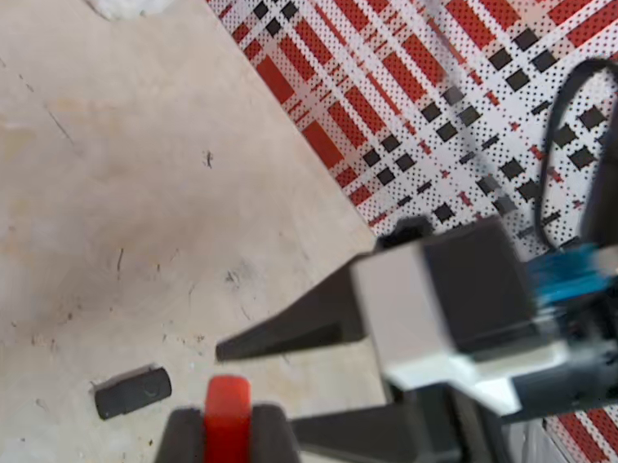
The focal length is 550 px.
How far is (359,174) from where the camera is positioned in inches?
31.77

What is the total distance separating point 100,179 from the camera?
16.99 inches

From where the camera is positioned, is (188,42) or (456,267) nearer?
(456,267)

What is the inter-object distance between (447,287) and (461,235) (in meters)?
0.014

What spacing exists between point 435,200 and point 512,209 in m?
0.091

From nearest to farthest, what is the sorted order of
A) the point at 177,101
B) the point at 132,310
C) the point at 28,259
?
1. the point at 28,259
2. the point at 132,310
3. the point at 177,101

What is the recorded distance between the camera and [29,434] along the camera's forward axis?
0.314 m

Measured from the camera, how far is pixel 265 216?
1.901ft

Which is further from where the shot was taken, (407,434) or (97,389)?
(97,389)

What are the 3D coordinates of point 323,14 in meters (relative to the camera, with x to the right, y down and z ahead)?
(0.019, -0.284, 0.742)

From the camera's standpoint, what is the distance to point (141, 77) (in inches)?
20.82

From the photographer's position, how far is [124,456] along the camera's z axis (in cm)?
35.4

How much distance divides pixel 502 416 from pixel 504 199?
53.2 centimetres

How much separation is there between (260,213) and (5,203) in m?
0.271

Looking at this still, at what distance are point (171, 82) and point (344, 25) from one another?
0.287 m

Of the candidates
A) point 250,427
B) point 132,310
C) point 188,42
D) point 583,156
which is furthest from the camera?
point 583,156

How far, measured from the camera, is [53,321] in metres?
0.351

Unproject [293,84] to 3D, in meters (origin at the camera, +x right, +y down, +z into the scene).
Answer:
(-0.025, -0.205, 0.794)

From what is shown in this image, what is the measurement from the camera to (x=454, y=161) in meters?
0.753

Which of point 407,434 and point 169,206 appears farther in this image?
point 169,206

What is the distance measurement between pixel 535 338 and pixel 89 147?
377 mm

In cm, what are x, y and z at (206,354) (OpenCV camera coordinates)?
(-8.2, 8.6, 43.9)

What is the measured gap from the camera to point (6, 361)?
12.54 inches
